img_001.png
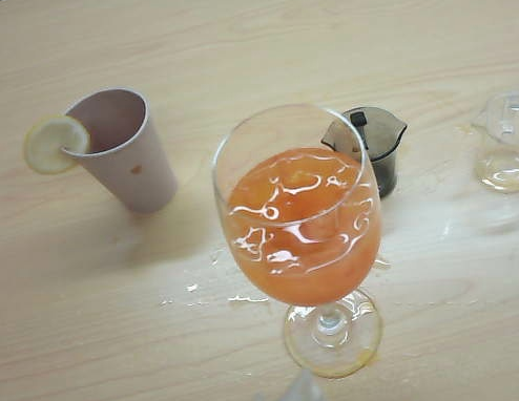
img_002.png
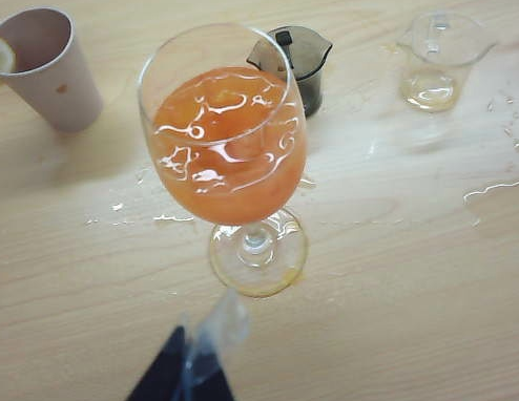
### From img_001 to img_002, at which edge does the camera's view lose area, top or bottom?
Top.

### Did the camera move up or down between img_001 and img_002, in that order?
Down.

